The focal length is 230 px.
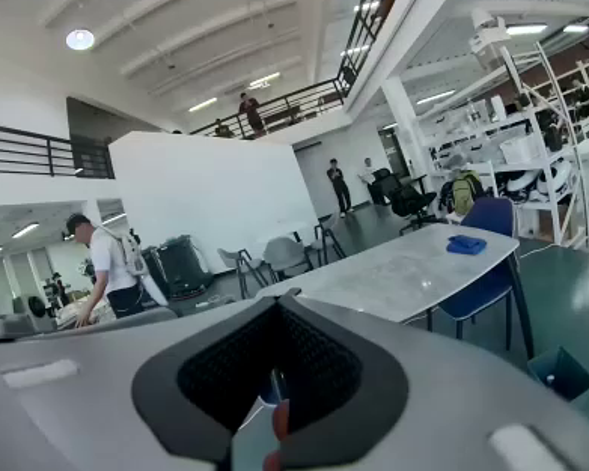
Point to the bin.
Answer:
(561,373)

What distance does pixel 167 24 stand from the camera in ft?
11.953

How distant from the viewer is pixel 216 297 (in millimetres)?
3450

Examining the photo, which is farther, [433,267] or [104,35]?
[104,35]

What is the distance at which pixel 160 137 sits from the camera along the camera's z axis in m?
3.951

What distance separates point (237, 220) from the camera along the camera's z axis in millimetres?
4221

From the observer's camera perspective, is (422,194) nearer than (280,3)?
Yes

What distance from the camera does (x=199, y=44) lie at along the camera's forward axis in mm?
4622

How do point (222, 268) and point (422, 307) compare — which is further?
point (222, 268)

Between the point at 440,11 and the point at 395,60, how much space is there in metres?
1.093

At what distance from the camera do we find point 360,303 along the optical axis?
848 millimetres

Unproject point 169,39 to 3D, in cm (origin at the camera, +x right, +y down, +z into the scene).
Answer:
(-337.2, -509.3, 414.9)

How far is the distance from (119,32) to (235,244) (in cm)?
588.8

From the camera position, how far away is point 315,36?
4622 mm

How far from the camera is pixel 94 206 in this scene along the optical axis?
3587 millimetres

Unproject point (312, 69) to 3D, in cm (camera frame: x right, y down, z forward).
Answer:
(69.7, -565.1, 652.5)

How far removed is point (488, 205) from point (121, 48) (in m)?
7.682

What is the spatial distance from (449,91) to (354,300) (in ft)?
20.985
